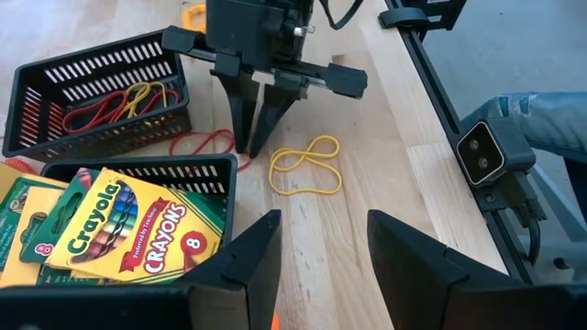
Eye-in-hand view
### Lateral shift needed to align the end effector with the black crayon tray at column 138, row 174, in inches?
Left: 5.4 in

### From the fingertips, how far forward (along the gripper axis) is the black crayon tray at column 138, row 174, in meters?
Approx. 0.126 m

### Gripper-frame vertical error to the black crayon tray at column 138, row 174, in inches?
Down: 1.2 in

